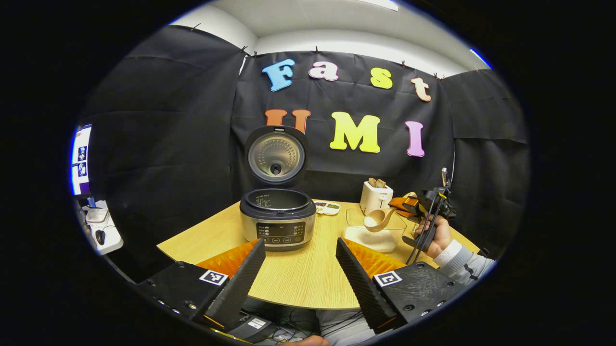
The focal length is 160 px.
Camera-wise, the surface at [269, 122] or the round table at [308, 269], which is closer? -> the round table at [308, 269]
Now find how far the rice container at [375, 230] is from the round table at [308, 269]. [cm] Roughly is fine. Spell it out. -> twenty-two centimetres
When you look at this picture and think about how far things are from the camera, which would you say is nearer, the rice container at [375, 230] or the surface at [203, 186]? -> the rice container at [375, 230]
Is the surface at [321, 227] in front of the rice cooker at [277, 223], as seen from the camera? (Y/N) -> N
How much farther off is the surface at [432, 185] than the surface at [286, 158]? [cm] Roughly is fine. Spell it out. -> forty centimetres
Who is nearer to the camera, the surface at [239, 221] or the surface at [277, 62]? -> the surface at [239, 221]
Give an estimate of the distance between the rice cooker at [277, 223] and the surface at [286, 158]. [cm] Roughly is fine. Spell it out. -> twenty-seven centimetres
For the log: distance between the surface at [321, 227] and the surface at [269, 122]? [cm] Roughly is fine. Spell it out. -> eighty-four centimetres
